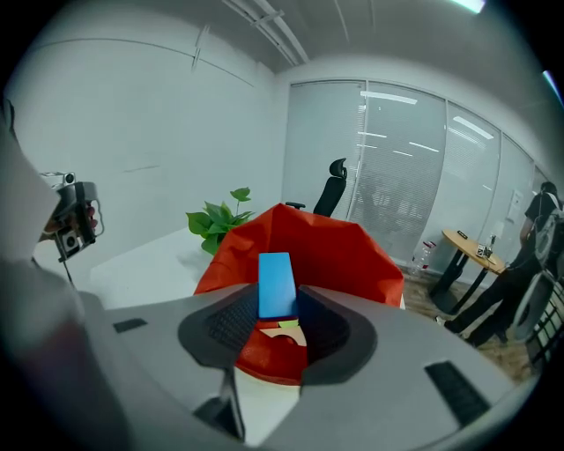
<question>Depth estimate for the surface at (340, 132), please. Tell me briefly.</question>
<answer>The depth at the surface at (340, 132) is 148 cm.</answer>
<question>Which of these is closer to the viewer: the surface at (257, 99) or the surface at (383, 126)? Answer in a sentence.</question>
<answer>Looking at the surface at (257, 99) and the surface at (383, 126), what sits nearer the lens is the surface at (383, 126).</answer>
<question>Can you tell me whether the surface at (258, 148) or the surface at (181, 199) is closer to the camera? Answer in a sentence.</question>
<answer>Depth-wise, of the surface at (258, 148) and the surface at (181, 199), the nearer is the surface at (181, 199).</answer>
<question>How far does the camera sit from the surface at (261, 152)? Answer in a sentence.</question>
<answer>In camera coordinates, the surface at (261, 152) has a depth of 183 cm.</answer>
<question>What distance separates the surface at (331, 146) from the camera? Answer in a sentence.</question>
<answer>From where the picture was taken, the surface at (331, 146) is about 160 cm away.</answer>
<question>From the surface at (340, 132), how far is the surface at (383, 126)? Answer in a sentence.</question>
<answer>From the surface at (340, 132) to the surface at (383, 126) it is 57 cm.</answer>
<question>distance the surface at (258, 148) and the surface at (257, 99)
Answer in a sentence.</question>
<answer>distance from the surface at (258, 148) to the surface at (257, 99) is roughly 70 cm</answer>
